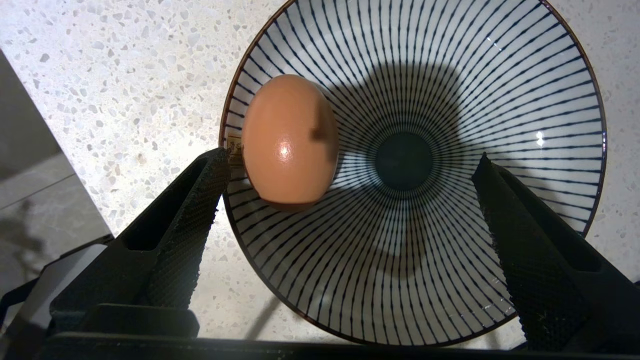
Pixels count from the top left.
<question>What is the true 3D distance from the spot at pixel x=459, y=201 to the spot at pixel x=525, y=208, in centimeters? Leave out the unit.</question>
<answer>8.7</answer>
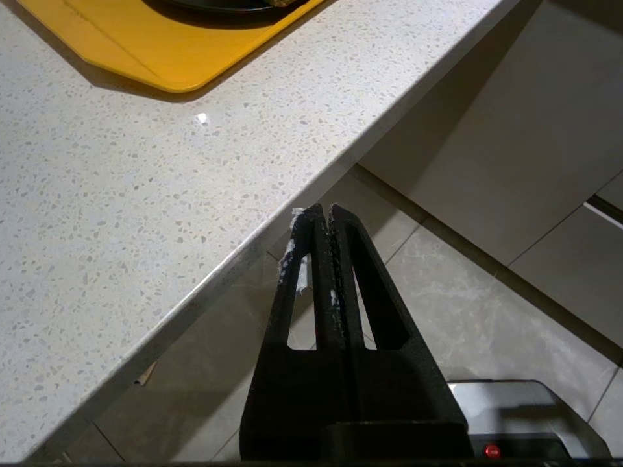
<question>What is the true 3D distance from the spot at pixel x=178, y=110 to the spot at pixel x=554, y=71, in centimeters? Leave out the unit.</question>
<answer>60.2</answer>
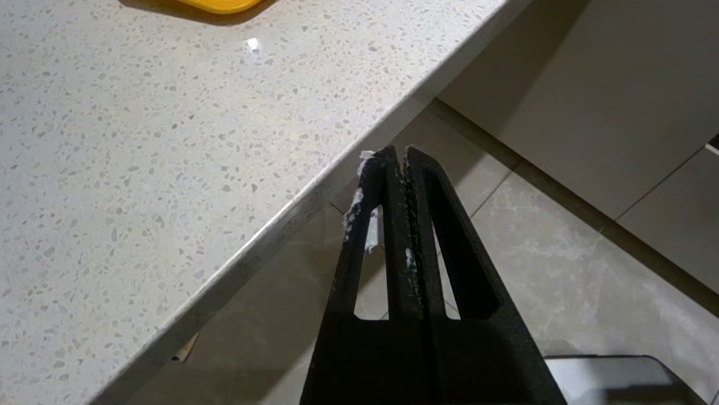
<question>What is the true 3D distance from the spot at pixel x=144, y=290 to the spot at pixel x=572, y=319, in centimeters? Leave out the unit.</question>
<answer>100.8</answer>
